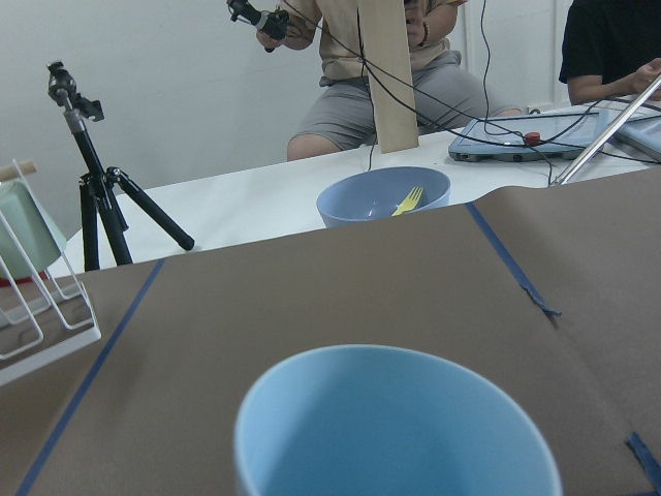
Distance from the spot at pixel (438, 118) to the spot at pixel (356, 156)? Answer in a sentence. The 3D distance between the spot at pixel (356, 156) and the spot at pixel (438, 118) comes to 33.8 cm.
So which is further, the spot at pixel (530, 391) or the spot at pixel (254, 278)? Answer in a sentence. From the camera's viewpoint, the farther of the spot at pixel (530, 391) and the spot at pixel (254, 278) is the spot at pixel (254, 278).
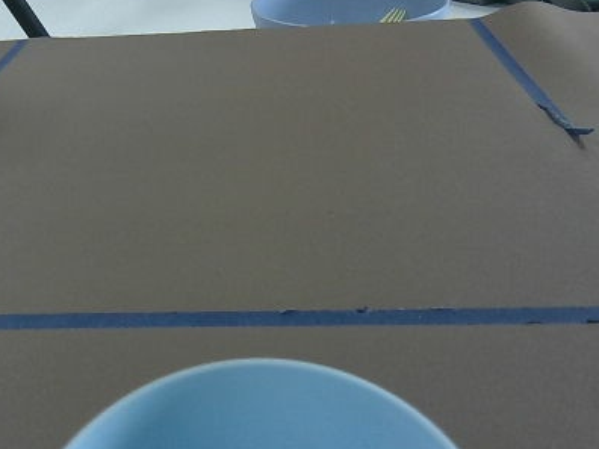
Distance from the spot at pixel (471, 171) to the spot at pixel (342, 277)? Answer in a sentence. The 3D distance between the spot at pixel (342, 277) and the spot at pixel (471, 171) comes to 12.0 cm.
So which is further, the spot at pixel (215, 86) or the spot at pixel (239, 0)? Answer in a sentence. From the camera's viewpoint, the farther of the spot at pixel (215, 86) and the spot at pixel (239, 0) is the spot at pixel (239, 0).
